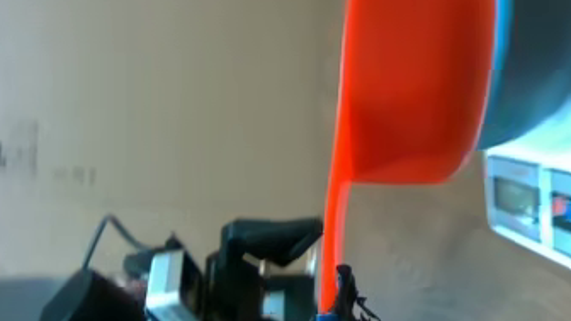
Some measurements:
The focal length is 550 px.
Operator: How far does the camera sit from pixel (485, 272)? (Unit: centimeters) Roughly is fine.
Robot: Estimated at 47 cm.
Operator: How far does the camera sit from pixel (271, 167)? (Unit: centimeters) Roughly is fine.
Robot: Estimated at 114 cm.
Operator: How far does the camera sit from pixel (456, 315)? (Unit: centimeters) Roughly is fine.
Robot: Estimated at 52 cm.
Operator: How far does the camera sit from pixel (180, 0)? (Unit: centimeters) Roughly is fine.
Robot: Estimated at 103 cm.
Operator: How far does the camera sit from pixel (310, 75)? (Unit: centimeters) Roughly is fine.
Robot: Estimated at 111 cm.
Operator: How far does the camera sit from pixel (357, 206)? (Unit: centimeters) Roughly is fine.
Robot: Estimated at 88 cm.
